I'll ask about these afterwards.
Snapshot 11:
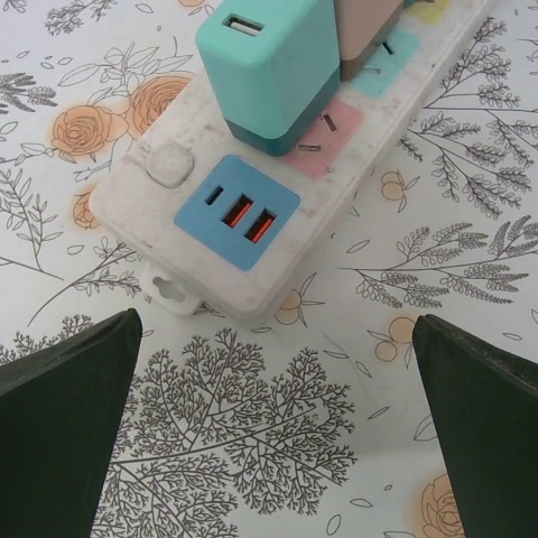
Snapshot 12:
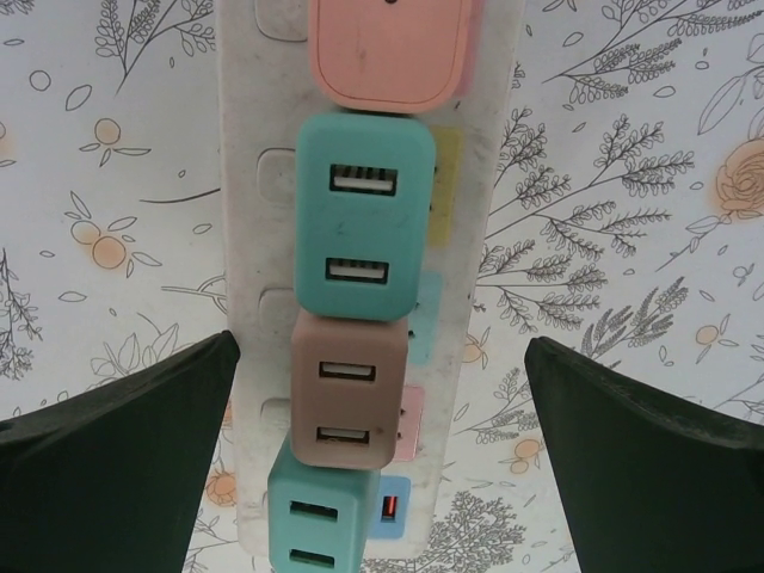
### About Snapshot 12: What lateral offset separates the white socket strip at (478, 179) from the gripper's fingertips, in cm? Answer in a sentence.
The off-center distance of the white socket strip at (478, 179) from the gripper centerline is 2.8cm to the right.

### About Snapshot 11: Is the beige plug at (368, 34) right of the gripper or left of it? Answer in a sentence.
For alignment with the beige plug at (368, 34), the direction of travel is right.

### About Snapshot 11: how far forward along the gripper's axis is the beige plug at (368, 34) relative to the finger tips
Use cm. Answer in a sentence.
Looking down the gripper's axis, the fingertips are behind the beige plug at (368, 34) by 8.0cm.

